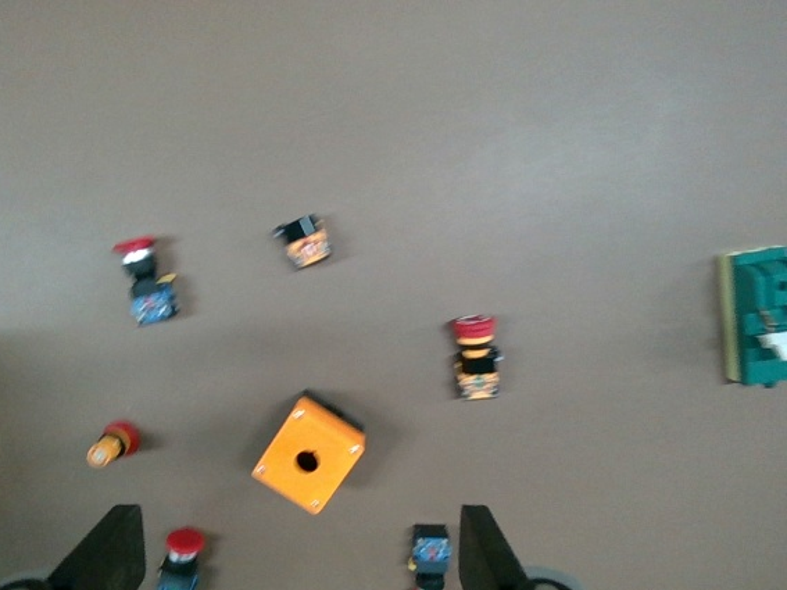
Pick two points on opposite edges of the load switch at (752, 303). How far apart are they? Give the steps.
Real span ≈ 12.2 cm
Edges: (752, 249), (752, 385)
Span in pixels = 385 − 249 = 136 px
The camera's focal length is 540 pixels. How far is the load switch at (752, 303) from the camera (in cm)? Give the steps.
Depth = focal length × real span ÷ span in pixels = 540 × 12.2 ÷ 136 = 48.4 cm
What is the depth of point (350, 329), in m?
0.52
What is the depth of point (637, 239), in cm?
48.9
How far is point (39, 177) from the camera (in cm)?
51.2
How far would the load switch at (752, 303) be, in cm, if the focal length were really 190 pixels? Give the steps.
Depth = focal length × real span ÷ span in pixels = 190 × 12.2 ÷ 136 = 17.0 cm
